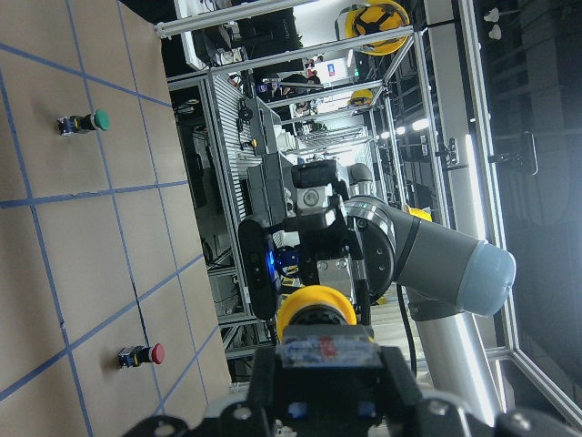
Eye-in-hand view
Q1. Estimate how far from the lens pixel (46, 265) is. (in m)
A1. Looks like 0.655 metres.

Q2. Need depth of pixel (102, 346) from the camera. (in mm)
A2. I'd say 760 millimetres.

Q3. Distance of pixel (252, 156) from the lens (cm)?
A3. It's about 249.1 centimetres away.

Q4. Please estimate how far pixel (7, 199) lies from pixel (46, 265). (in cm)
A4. It's about 11.7 centimetres.

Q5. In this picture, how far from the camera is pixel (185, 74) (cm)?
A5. Depth: 195.7 centimetres.

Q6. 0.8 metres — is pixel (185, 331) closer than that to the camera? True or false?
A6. False

